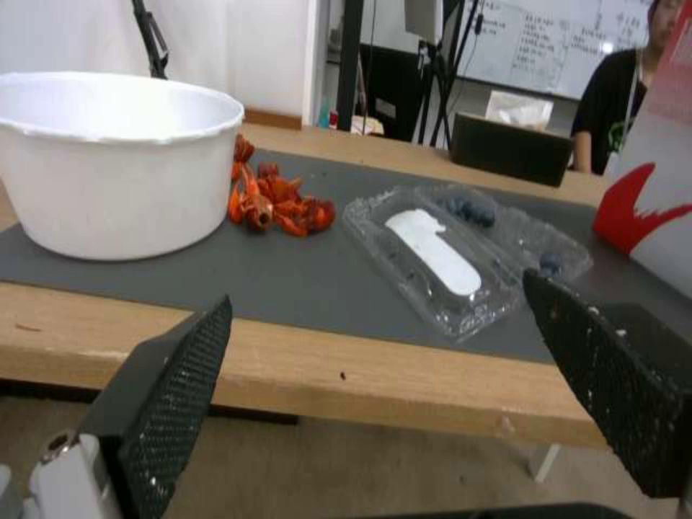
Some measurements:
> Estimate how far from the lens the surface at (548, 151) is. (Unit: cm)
Depth: 68.8 centimeters.
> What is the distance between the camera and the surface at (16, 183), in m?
It's roughly 0.270 meters from the lens.
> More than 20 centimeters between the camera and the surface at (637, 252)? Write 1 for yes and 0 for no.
1
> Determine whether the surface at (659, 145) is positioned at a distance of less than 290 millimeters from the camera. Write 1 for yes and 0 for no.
0
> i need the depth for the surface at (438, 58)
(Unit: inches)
71.4 inches, roughly.
